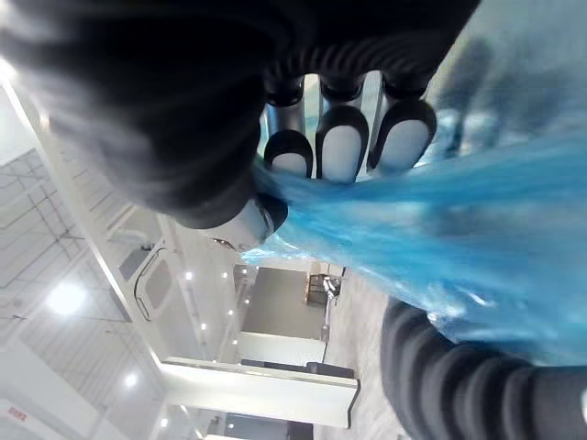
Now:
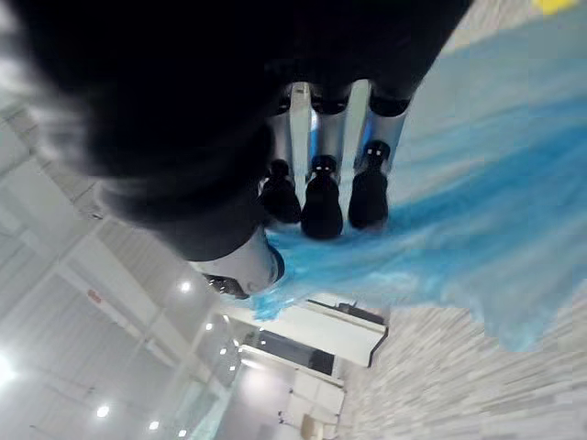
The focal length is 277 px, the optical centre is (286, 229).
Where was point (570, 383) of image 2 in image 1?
hidden
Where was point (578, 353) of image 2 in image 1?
hidden
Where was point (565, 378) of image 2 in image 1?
hidden
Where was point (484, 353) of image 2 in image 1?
hidden
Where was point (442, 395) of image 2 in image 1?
out of view
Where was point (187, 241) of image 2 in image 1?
on the gripper
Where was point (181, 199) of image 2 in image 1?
on the gripper
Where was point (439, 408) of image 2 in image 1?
out of view
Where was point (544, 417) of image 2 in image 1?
out of view
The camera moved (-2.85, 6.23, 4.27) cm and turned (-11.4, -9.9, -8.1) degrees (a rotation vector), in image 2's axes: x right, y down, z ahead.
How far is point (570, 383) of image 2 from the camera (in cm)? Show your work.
Match in image 1: hidden, so can't triangulate
Estimated depth ≈ 82.7 cm
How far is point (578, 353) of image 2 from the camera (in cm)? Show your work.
Match in image 1: hidden, so can't triangulate
Estimated depth ≈ 83.5 cm
